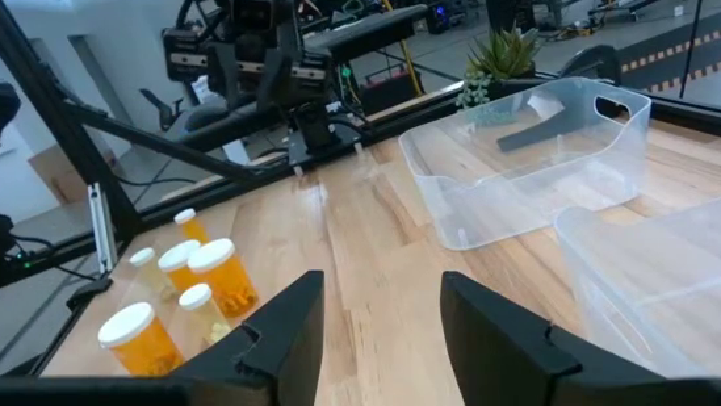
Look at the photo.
Q: Which one is more distant from the lens: the spot at (537, 12) or the spot at (437, 273)? Answer in a sentence.
A: The spot at (537, 12) sits farther back.
Q: camera to the spot at (432, 247) distance pls
Answer in a sentence.
A: The spot at (432, 247) sits about 40.4 centimeters away.
Q: How far back is the spot at (621, 145) relative to the spot at (65, 386), as seen by the camera? Tell me briefly.
A: Looks like 31.9 centimeters.
Q: quick check: the spot at (130, 13) or the spot at (586, 171) closer to cam? Answer in a sentence.
A: It looks like the spot at (586, 171) is nearer.
Q: How far from the spot at (621, 145) is the spot at (432, 247)? Tell me briefly.
A: Straight line: 17.8 centimeters.
